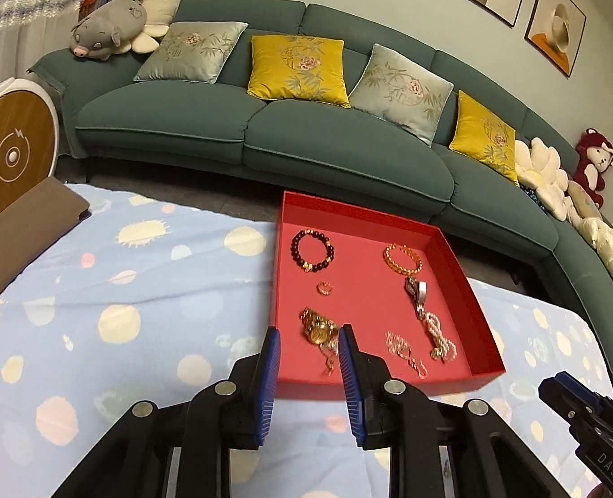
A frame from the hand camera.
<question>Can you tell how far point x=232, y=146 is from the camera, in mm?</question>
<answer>782 millimeters</answer>
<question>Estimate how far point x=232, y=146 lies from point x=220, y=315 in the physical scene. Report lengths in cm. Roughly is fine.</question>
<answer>67 centimeters</answer>
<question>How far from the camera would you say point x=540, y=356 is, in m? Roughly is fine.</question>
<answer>0.30 meters</answer>
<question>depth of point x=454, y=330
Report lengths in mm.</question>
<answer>305 millimeters</answer>
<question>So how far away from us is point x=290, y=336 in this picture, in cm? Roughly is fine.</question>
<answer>25 centimeters</answer>
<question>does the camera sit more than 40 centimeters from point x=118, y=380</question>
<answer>No</answer>
